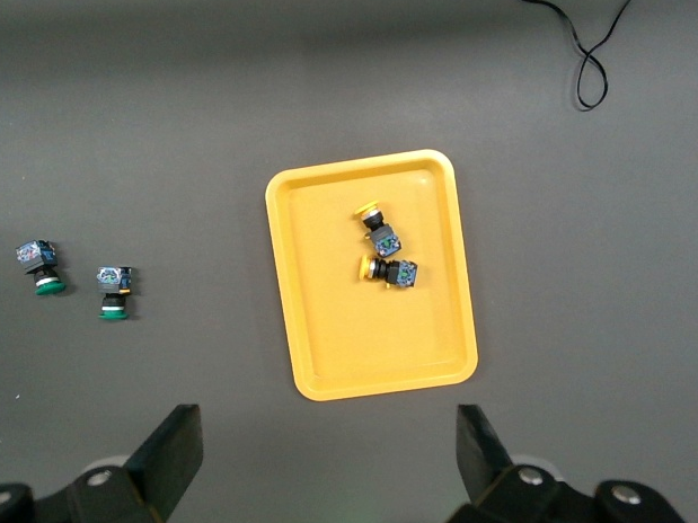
Q: Is the yellow tray at (324, 333) in excess of 0.4 meters from the lens?
A: yep
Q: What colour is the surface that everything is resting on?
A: Grey
Q: If you stretched a string from the spot at pixel (244, 444) straight to the yellow tray at (324, 333), how long would it be?
A: 0.221 meters
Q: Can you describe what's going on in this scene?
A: A shallow yellow tray sits on a plain grey surface with two small black parts with yellow ends inside it. Two similar parts with green ends lie on the surface to the left. Dark gripper fingers show along the bottom edge, and a black cord is looped at the top right.
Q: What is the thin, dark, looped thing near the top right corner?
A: A black cable or cord
